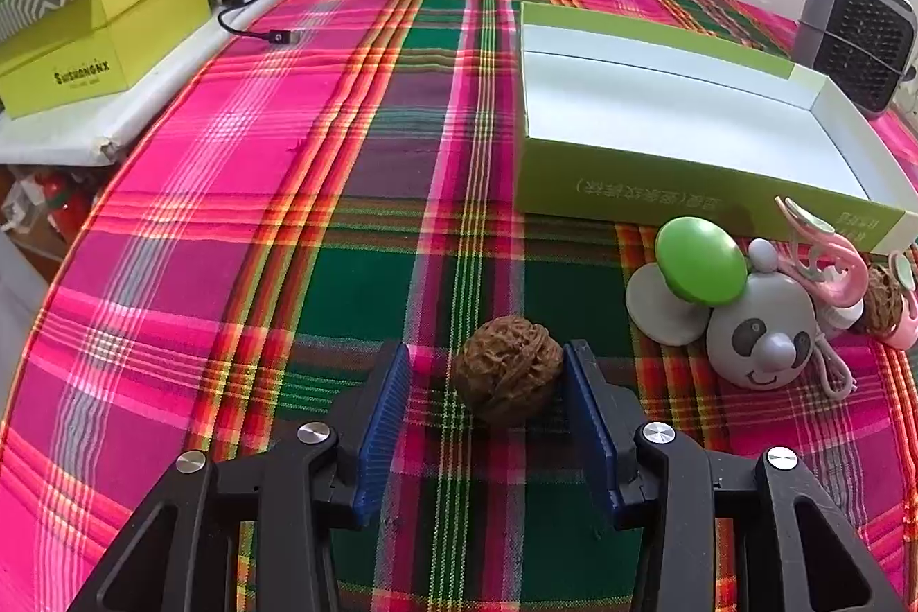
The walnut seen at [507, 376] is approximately 3.0 centimeters in width.
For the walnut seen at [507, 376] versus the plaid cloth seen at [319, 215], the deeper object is the plaid cloth.
